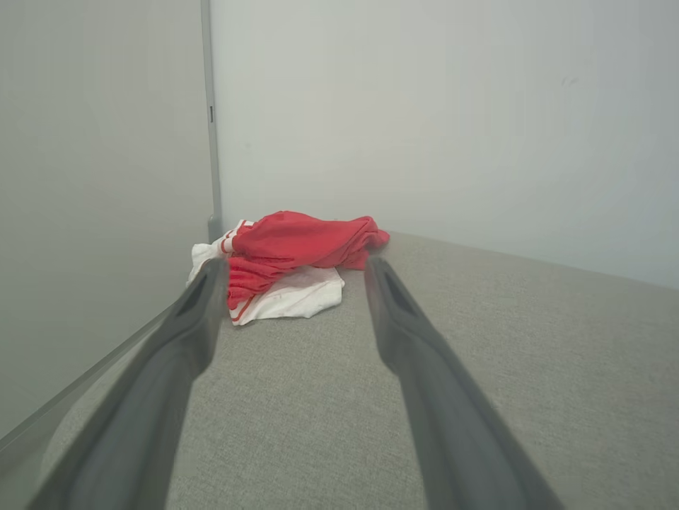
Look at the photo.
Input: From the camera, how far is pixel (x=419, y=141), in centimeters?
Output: 68.5cm.
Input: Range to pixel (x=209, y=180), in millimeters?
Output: 847mm.
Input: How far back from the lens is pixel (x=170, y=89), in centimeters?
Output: 66.0cm.
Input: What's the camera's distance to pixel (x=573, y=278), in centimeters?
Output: 46.9cm.
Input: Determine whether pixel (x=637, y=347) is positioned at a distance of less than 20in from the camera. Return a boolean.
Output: True
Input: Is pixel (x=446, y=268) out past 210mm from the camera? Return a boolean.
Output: True
